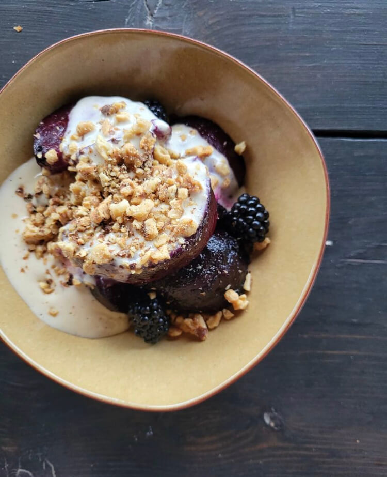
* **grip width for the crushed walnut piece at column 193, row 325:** 1.1 cm.
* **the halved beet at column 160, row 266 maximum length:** 6.8 cm.
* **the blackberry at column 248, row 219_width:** 2.0 cm.
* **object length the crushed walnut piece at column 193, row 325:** 1.7 cm.
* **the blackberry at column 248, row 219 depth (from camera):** 30.7 cm.
